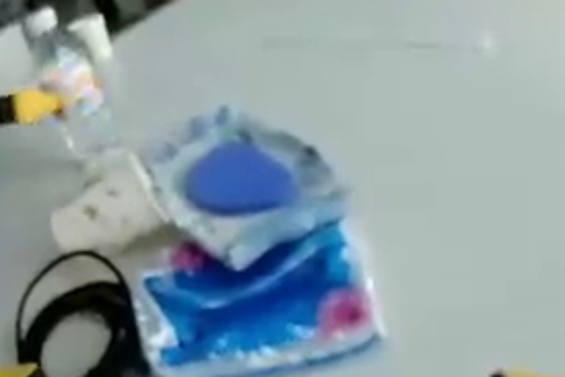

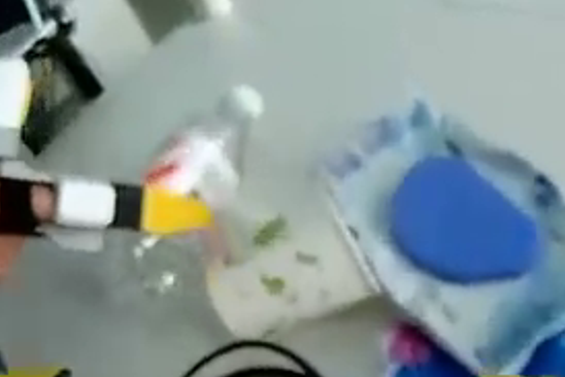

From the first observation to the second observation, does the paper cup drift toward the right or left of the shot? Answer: right
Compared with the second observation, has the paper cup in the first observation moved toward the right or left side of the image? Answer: left
